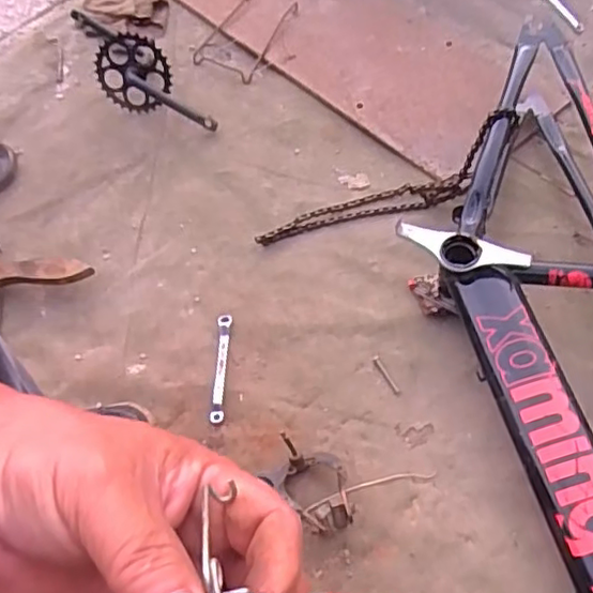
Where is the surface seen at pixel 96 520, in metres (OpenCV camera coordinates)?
(-0.062, 0.070, 0.212)

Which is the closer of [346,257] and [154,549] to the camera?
[154,549]

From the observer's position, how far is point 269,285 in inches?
33.83

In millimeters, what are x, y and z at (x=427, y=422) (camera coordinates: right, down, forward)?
(147, 141, 735)

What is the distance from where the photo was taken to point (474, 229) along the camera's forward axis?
0.772 metres

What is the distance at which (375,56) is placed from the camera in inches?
41.14

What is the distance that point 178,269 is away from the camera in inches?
35.01

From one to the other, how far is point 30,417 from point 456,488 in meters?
0.536

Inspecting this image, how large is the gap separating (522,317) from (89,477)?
22.70 inches

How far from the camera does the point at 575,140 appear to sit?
0.939 meters

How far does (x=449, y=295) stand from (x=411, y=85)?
1.245 feet

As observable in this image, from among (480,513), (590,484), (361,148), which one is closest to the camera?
(590,484)

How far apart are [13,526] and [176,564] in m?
0.059

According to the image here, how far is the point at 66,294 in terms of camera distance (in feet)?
2.878

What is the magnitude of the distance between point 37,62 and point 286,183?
0.480 meters

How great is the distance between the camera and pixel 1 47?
120.3 cm

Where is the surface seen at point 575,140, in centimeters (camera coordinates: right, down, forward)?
(39.3, -21.9, 93.9)

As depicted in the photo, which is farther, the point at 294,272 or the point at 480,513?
the point at 294,272

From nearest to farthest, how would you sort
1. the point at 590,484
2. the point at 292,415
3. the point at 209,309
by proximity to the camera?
the point at 590,484, the point at 292,415, the point at 209,309

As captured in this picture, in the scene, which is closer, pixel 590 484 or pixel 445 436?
pixel 590 484

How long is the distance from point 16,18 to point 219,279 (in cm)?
69.1

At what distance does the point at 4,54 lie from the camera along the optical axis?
1.195 m

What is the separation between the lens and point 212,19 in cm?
112.7
